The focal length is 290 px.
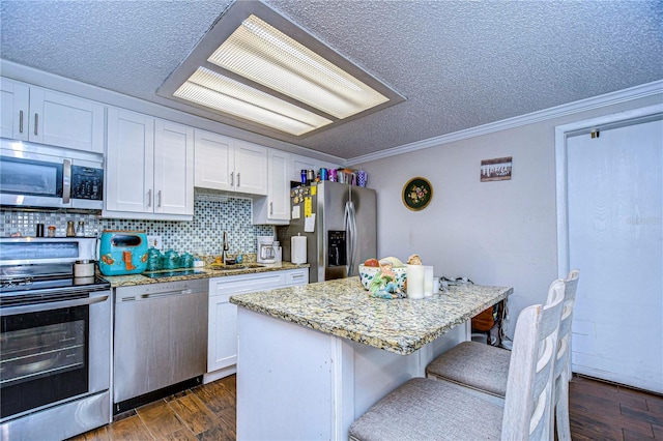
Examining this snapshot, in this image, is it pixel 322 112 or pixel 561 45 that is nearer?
pixel 561 45

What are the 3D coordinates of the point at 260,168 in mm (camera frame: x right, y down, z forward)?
(-769, -567, 3180)

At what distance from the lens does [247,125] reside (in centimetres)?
269

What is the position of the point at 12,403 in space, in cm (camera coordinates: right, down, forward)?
(-169, 97, 156)

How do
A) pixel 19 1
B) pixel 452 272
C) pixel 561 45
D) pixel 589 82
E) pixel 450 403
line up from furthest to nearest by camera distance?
pixel 452 272
pixel 589 82
pixel 561 45
pixel 19 1
pixel 450 403

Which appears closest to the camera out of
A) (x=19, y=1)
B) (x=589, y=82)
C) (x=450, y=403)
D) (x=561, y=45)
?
(x=450, y=403)

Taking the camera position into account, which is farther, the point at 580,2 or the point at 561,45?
the point at 561,45

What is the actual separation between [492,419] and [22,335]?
2.31 metres

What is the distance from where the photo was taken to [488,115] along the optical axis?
259 centimetres

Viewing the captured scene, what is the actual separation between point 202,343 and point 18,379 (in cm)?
101

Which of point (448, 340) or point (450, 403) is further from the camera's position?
point (448, 340)

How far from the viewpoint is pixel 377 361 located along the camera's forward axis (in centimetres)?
113

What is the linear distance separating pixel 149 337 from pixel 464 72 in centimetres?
280

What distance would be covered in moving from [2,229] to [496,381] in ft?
10.2

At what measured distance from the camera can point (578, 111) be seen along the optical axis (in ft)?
7.86

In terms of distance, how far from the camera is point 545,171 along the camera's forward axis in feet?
8.34

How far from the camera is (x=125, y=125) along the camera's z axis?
2.29 meters

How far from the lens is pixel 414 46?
63.9 inches

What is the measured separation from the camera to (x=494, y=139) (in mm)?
2834

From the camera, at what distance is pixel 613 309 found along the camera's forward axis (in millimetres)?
2334

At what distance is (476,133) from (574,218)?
1.15m

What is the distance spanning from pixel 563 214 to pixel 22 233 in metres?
4.14

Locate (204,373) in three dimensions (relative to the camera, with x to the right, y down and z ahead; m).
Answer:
(-1.02, 1.22, 2.35)
